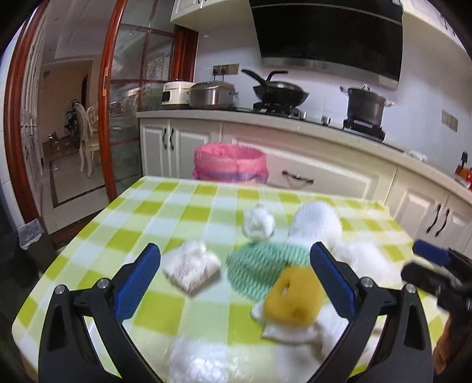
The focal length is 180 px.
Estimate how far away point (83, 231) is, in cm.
27.0
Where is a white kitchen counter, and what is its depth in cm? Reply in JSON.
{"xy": [295, 124], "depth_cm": 58.6}
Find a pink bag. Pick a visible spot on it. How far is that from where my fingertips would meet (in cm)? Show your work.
Where the fingertips would meet: at (235, 241), depth ≈ 13.1 cm
Pink bag: at (229, 161), depth ≈ 52.1 cm
Ahead = object depth − fingertip depth = 52.1 − 13.1 = 39.0 cm
Right of the fingertips ≈ -1.5 cm
Down from the fingertips ≈ -13.0 cm
Total distance = √(ahead² + right² + down²) = √(39.0² + (-1.5)² + (-13.0)²) = 41.1 cm
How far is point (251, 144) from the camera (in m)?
0.74
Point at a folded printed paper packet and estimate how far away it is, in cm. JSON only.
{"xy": [191, 267], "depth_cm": 20.1}
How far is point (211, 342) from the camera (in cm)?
15.0
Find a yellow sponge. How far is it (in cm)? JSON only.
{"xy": [292, 298], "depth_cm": 14.8}
